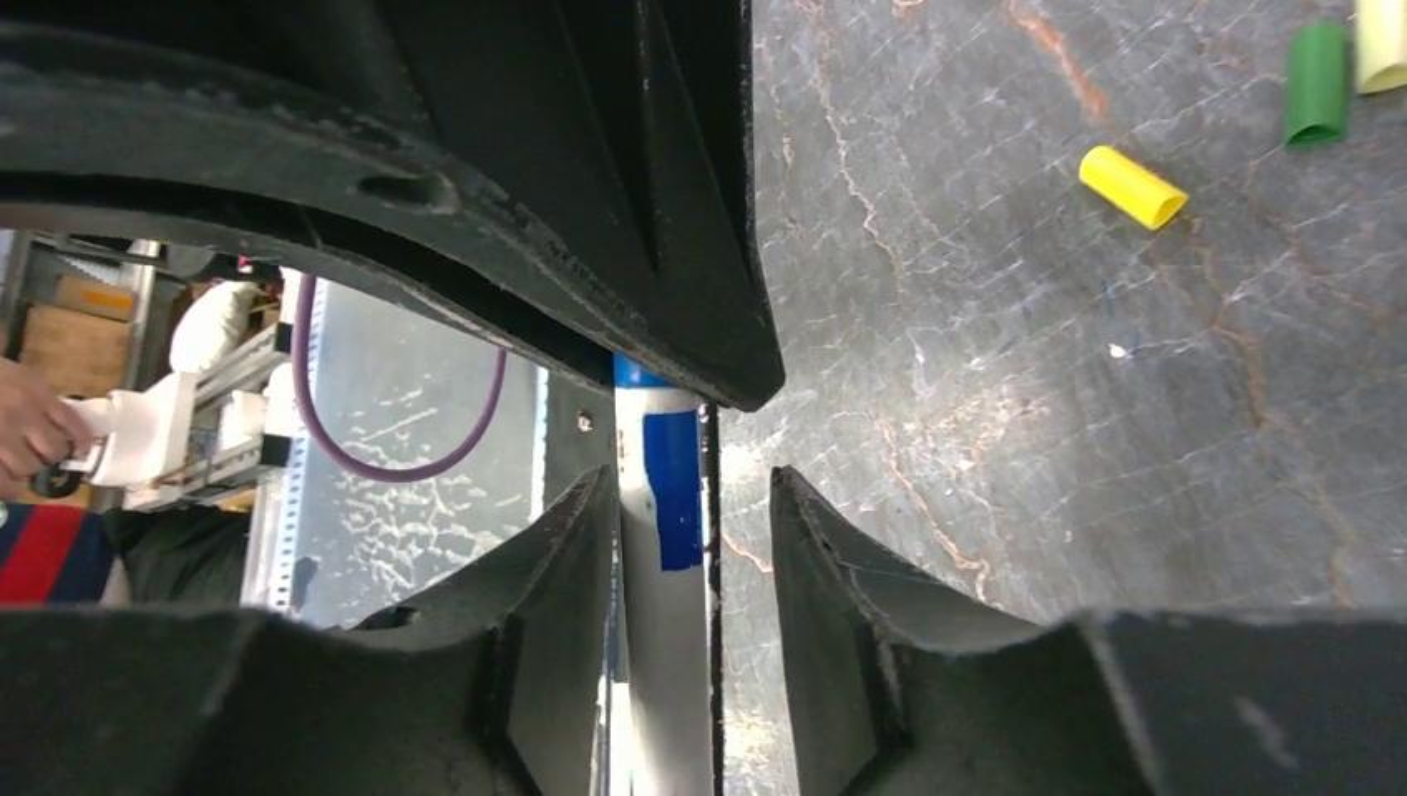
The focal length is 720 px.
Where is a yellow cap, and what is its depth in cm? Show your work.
Position in the image: (1120, 181)
Endpoints: (1087, 155), (1171, 214)
Apparent size = √((1171 − 1087)² + (214 − 155)²) = 103 px
Real size ≈ 3.1 cm
Depth = focal length × real size / apparent size = 720 × 3.1 / 103 = 21.7 cm
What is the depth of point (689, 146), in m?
0.105
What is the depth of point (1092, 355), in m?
0.223
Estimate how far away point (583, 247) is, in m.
0.089
